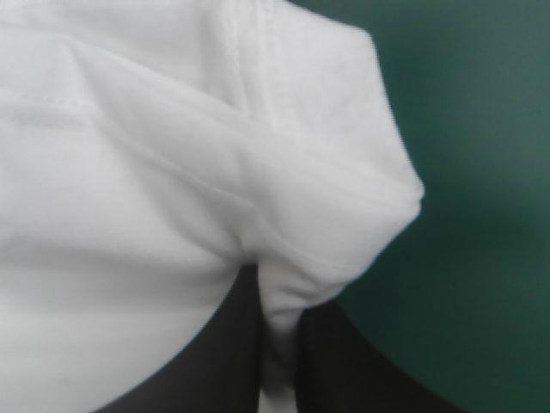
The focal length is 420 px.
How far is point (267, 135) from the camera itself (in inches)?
4.57

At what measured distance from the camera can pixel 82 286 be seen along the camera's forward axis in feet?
0.465

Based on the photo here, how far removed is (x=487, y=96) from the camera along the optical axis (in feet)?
0.361

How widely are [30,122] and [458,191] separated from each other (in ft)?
0.448

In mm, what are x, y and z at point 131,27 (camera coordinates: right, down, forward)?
(-43, -48, 130)

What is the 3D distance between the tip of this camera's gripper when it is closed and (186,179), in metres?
0.044

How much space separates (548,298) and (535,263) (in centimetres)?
1.2

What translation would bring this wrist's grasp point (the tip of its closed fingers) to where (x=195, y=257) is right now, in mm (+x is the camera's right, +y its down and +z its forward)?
(-26, -10, 9)

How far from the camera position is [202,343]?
0.080 m

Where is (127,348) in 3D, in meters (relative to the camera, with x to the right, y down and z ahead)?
(-0.049, 0.054, 0.142)

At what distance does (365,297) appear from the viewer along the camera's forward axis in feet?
0.448

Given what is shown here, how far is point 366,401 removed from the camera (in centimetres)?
6.2

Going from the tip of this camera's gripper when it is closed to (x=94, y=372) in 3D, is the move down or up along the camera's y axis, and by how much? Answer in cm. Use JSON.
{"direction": "down", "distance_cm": 3.1}

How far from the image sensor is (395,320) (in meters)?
0.136

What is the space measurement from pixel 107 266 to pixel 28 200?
0.112 feet

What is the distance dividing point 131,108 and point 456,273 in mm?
111

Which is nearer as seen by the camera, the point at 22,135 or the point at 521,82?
the point at 521,82

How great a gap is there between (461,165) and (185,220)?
0.081 m

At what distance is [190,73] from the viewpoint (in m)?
0.128

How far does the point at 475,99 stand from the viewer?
0.111 m

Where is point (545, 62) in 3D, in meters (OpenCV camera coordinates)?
(0.066, -0.030, 0.105)

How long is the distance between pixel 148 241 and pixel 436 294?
90mm

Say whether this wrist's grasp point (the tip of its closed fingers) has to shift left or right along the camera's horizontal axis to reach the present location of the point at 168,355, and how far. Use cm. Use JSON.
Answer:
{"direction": "left", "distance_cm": 3.6}
